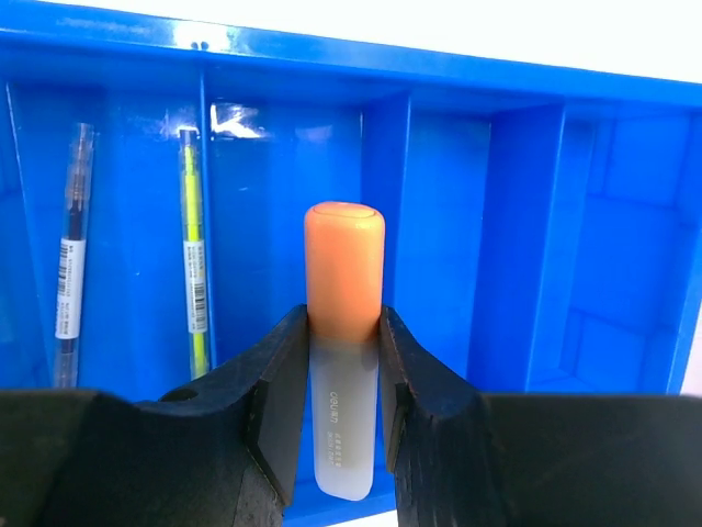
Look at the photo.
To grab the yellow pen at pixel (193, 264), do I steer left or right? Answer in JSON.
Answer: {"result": "left"}
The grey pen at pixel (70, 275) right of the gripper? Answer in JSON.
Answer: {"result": false}
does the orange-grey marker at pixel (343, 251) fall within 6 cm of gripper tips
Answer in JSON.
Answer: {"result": true}
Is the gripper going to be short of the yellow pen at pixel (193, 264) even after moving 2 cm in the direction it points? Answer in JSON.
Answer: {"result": true}
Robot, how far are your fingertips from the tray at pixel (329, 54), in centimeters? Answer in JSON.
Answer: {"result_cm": 8.8}
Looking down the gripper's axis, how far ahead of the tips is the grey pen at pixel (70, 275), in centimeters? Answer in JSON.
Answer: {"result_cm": 4.0}
